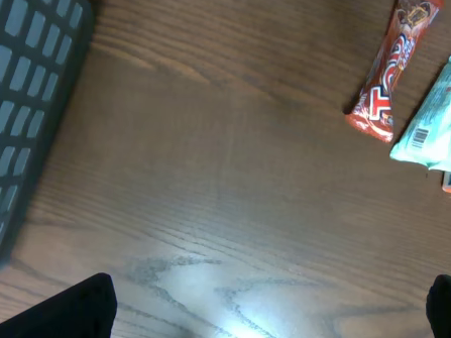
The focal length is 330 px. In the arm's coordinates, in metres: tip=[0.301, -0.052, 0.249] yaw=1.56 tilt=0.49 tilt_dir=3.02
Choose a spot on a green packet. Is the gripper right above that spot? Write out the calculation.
Green packet: pixel (433, 145)
Where the gripper would land: (255, 214)
Gap right in the picture ≈ 0.179 m
Gap up in the picture ≈ 0.074 m
Picture right, in the arm's axes = (cos(yaw), sin(yaw)) = (cos(1.56), sin(1.56)) = (0.011, 1.000)
Picture up, in the arm's axes = (-sin(yaw), cos(yaw)) = (-1.000, 0.011)
Move = gap right · picture right + gap up · picture up = 0.179 · (0.011, 1.000) + 0.074 · (-1.000, 0.011) = (-0.072, 0.180) m
Goal = tip + move = (0.301, -0.052) + (-0.072, 0.180) = (0.229, 0.128) m
Distance to move = √((-0.072)² + 0.180²) = 0.194 m
Lined up (within 0.02 m)? 0.194 ≥ 0.02, so no
